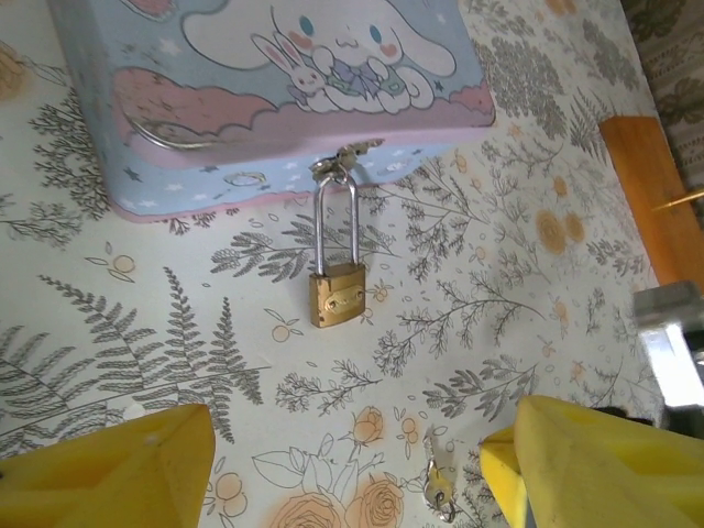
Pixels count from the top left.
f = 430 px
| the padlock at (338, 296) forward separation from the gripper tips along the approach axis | 10.8 centimeters |
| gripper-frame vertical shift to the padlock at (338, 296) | down: 3.1 centimeters |
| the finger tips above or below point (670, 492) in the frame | above |
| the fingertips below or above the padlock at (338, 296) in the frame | below |
